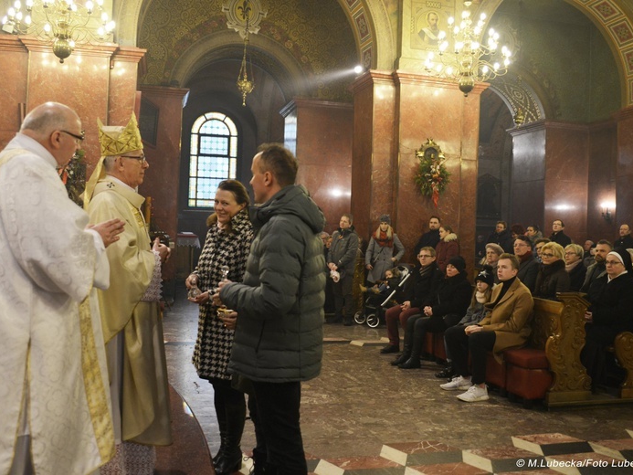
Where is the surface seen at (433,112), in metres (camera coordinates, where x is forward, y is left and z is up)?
(11.56, -2.17, 2.31)

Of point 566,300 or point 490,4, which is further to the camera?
point 490,4

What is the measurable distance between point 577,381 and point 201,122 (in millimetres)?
20137

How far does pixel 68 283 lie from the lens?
239 cm

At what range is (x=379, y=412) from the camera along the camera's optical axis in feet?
17.6

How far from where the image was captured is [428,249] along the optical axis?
7.66 meters

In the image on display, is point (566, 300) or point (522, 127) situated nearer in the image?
point (566, 300)

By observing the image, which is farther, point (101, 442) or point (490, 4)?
point (490, 4)

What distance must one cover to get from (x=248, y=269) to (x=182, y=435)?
1907 mm

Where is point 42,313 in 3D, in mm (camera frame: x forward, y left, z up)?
(2458, 1084, -302)

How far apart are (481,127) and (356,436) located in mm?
19930

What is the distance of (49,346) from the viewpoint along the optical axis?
2462mm

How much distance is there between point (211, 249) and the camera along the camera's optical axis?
3.76 meters

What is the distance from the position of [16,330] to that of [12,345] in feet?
0.20

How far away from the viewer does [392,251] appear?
10.7 metres

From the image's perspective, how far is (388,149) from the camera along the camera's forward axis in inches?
456

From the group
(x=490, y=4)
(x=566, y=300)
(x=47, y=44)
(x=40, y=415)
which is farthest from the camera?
(x=490, y=4)

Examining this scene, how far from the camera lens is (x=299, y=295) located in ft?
9.23

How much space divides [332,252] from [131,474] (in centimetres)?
772

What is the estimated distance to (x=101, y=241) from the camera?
2607 millimetres

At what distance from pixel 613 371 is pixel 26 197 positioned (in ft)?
19.9

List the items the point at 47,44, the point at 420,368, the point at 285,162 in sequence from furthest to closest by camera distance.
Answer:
the point at 47,44
the point at 420,368
the point at 285,162

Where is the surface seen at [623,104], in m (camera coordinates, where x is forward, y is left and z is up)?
(13.77, -6.77, 2.93)
